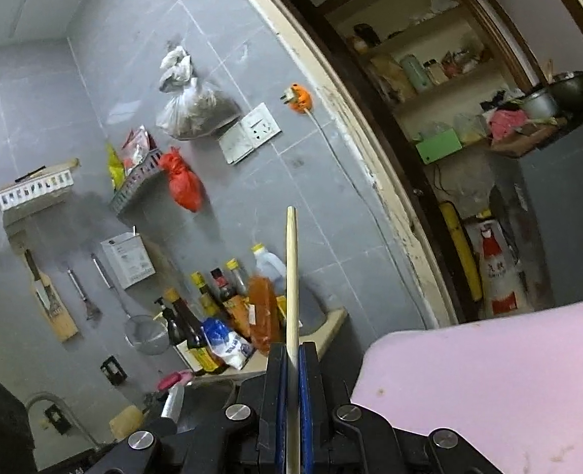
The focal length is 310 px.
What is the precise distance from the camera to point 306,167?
28.24 inches

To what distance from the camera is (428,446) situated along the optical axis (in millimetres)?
61

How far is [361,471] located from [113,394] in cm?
92.5

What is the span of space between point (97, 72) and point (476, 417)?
4.807 feet

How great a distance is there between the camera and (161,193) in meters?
0.96

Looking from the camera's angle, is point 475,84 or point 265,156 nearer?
point 265,156

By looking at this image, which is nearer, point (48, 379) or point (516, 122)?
point (48, 379)

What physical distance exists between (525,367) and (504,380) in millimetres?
33

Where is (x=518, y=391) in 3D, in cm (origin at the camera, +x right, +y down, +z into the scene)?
(26.1, 16.6, 25.2)

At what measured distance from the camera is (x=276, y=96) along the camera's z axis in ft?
2.25

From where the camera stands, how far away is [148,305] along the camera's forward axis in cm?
92.4

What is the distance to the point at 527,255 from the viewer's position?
1110 millimetres

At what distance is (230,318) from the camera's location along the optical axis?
0.91 m

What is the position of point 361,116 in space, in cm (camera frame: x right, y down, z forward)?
(15.8, -27.6, 66.1)

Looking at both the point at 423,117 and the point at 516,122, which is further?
the point at 423,117

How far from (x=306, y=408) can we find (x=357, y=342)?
78.9cm

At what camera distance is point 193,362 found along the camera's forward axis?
0.82 metres
